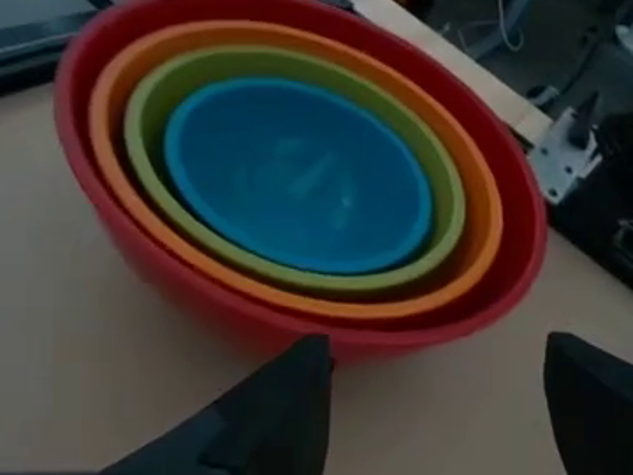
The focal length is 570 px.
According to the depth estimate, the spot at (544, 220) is 30.7 centimeters from the camera.
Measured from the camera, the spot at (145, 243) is 22.9 centimeters away.
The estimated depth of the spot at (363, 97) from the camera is 38.6 centimeters.
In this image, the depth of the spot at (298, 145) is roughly 37.5 centimeters.
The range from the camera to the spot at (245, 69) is 36.9 centimeters.
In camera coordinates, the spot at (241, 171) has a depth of 35.8 centimeters.
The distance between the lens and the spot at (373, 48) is 39.0 centimeters.
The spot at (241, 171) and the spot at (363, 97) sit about 9.7 centimeters from each other.
